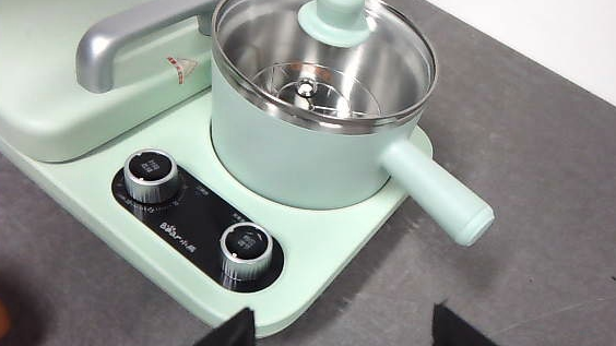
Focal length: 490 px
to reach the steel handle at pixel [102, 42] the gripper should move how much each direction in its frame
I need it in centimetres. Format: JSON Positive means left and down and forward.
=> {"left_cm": 15.7, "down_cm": -5.4, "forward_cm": 23.5}
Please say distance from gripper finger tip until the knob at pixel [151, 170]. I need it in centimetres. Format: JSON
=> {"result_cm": 24.6}
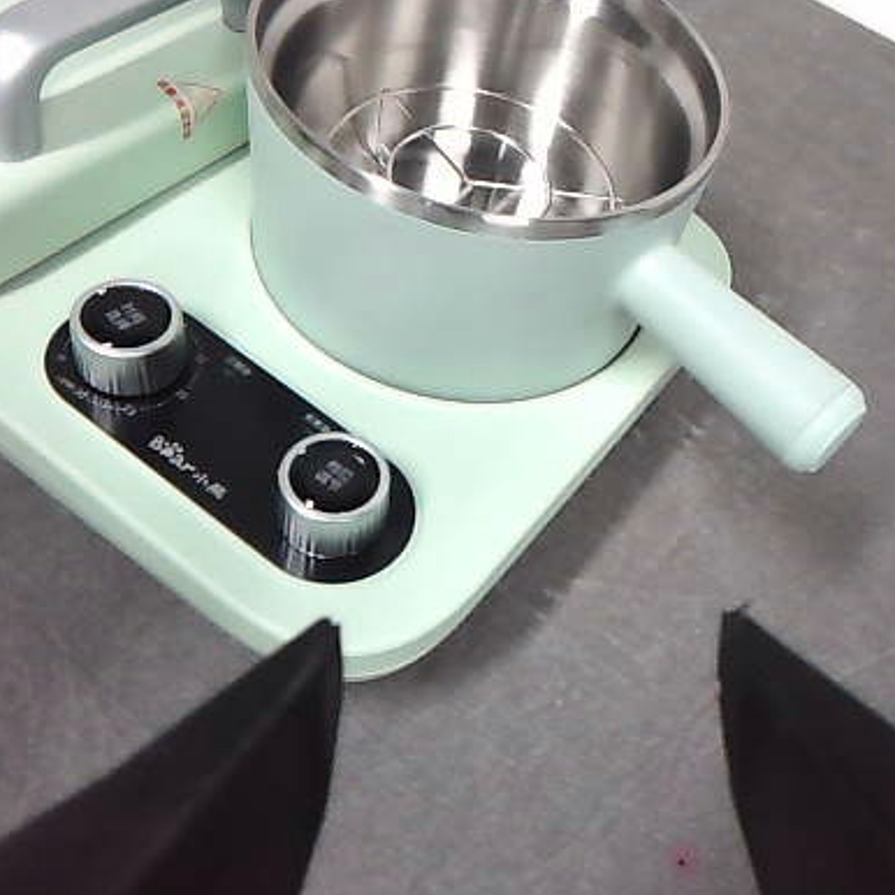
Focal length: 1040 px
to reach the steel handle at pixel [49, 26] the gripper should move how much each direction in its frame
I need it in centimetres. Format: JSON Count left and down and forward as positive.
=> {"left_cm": 14.8, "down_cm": -6.2, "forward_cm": 24.1}
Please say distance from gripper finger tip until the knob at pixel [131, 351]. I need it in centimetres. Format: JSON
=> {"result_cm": 23.7}
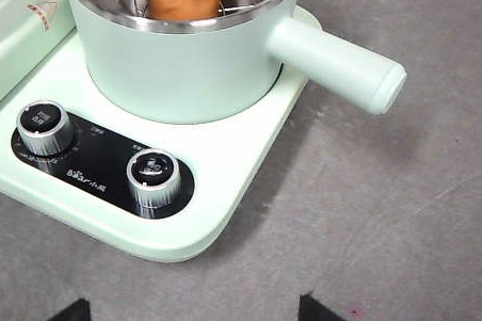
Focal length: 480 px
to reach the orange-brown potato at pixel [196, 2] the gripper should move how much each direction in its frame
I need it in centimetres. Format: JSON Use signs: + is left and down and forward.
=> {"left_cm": -0.2, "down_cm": -7.7, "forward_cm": 22.2}
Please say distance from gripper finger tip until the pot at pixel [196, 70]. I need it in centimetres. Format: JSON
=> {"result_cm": 20.7}
